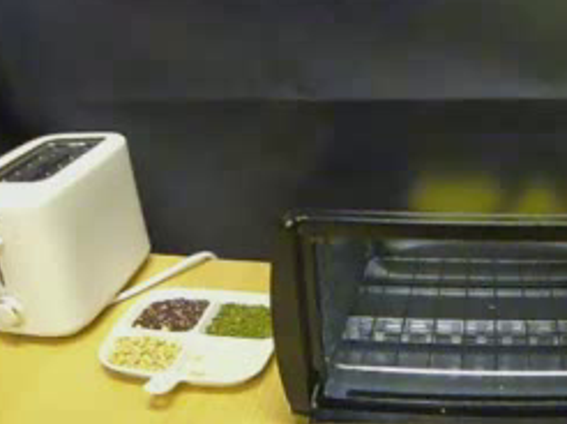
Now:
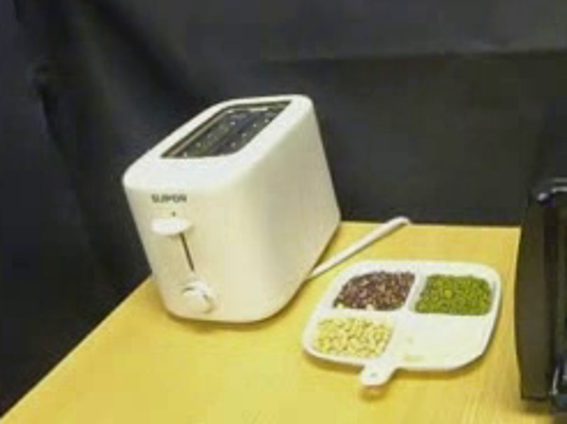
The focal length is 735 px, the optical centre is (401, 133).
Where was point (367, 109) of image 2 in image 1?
[179, 149]
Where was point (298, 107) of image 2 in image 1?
[112, 142]
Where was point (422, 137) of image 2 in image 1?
[228, 177]
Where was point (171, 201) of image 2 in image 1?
out of view
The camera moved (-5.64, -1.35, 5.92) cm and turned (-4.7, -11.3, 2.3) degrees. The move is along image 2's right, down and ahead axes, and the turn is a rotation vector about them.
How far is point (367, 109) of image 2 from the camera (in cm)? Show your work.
In image 1: (179, 149)
Lens distortion: too large to triangulate
Estimated depth ≈ 81.1 cm
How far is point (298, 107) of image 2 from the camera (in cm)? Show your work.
In image 1: (112, 142)
Lens distortion: too large to triangulate
Estimated depth ≈ 70.1 cm
